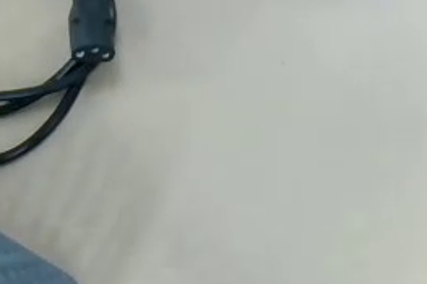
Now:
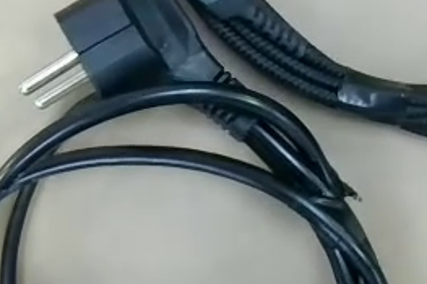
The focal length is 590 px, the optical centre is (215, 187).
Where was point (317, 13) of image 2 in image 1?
out of view
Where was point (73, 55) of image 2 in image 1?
out of view
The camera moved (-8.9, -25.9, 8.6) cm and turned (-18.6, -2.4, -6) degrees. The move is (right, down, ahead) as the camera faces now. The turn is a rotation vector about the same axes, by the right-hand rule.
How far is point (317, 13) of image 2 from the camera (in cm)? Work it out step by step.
In image 1: out of view, so can't triangulate
Depth ~ 17.7 cm
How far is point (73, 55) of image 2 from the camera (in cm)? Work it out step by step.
In image 1: out of view, so can't triangulate
Depth ~ 16.7 cm
